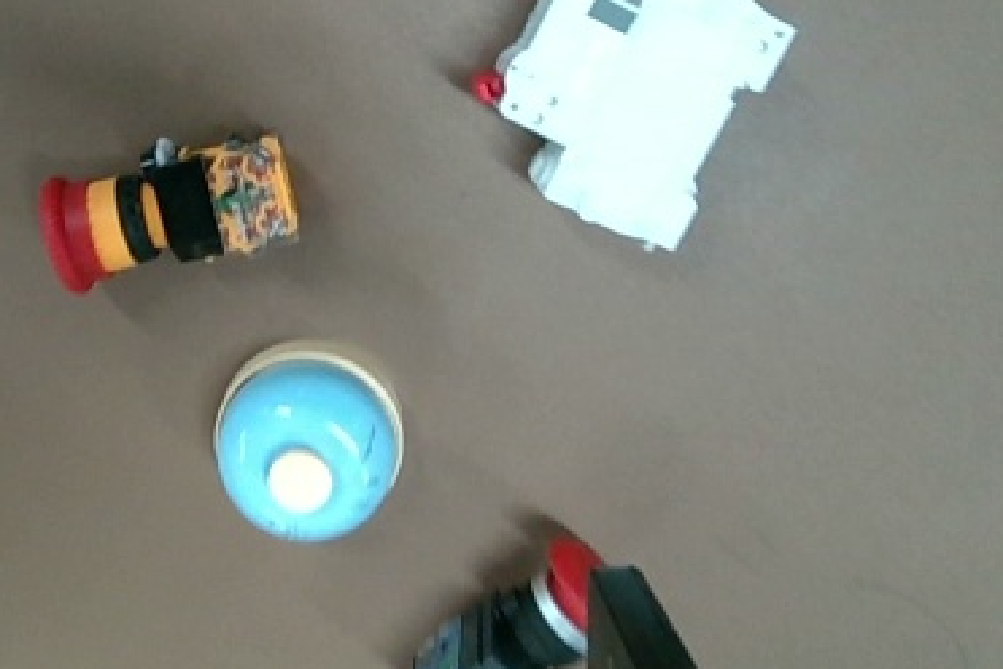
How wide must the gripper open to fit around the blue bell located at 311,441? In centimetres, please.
Around 6.2 cm across.
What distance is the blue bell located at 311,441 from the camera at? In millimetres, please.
I'd say 323 mm.
